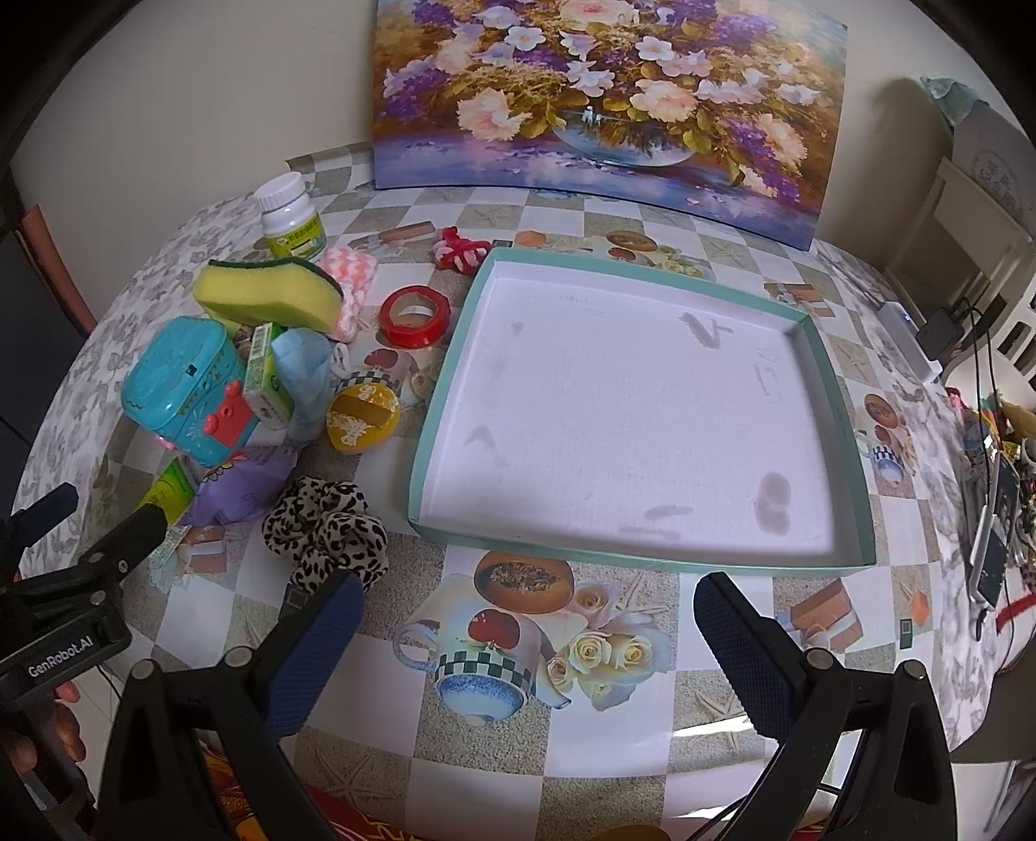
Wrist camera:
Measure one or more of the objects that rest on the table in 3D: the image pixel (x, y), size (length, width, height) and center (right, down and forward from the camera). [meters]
purple plastic packet: [246, 486]; [0.093, 0.037, 0.044]; [-0.166, 0.045, 0.195] m
white shallow box: [595, 410]; [0.309, 0.239, 0.019]; [0.108, -0.022, 0.255] m

